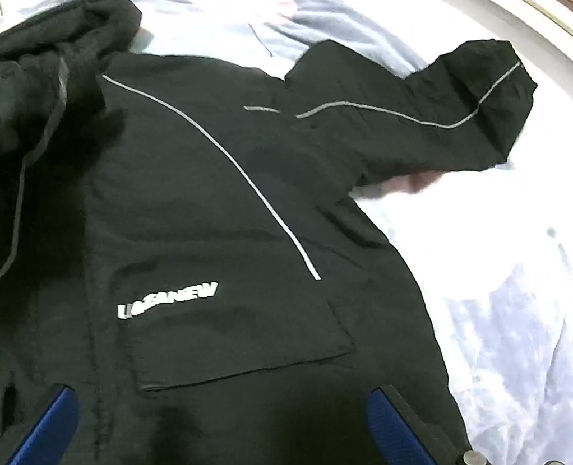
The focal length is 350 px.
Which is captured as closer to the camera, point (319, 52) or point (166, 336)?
point (166, 336)

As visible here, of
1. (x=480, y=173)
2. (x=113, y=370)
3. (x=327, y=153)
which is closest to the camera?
(x=113, y=370)

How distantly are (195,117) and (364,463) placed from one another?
332 millimetres

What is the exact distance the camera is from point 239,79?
384 millimetres

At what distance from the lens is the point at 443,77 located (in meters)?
0.430

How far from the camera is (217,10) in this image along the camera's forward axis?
604 millimetres

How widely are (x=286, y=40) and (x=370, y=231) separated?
17.00 inches

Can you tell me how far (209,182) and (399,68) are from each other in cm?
38.4

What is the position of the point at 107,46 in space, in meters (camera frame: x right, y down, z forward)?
(-0.225, -0.267, 0.374)

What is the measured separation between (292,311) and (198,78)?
29.8cm

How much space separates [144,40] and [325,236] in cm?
46.4

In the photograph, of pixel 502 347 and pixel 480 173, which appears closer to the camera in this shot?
pixel 502 347

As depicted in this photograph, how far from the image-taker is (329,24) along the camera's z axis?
21.10 inches

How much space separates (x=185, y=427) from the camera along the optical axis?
6.32 inches

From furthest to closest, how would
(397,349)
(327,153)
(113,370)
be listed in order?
1. (327,153)
2. (397,349)
3. (113,370)

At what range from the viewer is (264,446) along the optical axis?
16.2cm

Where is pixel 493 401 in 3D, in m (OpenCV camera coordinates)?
(0.195, 0.138, 0.241)

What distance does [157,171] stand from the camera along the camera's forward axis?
286 mm

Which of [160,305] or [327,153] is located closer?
[160,305]

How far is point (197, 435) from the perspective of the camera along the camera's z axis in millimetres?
159

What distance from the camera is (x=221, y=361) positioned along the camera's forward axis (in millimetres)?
193

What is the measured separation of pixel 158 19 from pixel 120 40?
0.192m

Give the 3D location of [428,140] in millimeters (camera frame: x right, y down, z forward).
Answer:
(167, -110, 367)
